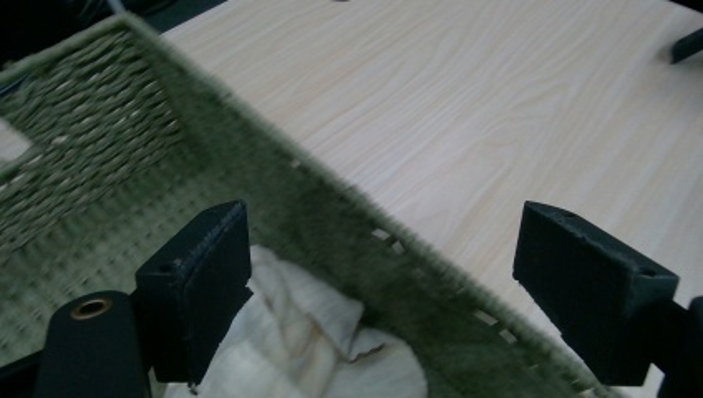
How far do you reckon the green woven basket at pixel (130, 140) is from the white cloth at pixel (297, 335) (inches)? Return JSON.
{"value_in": 7.8}
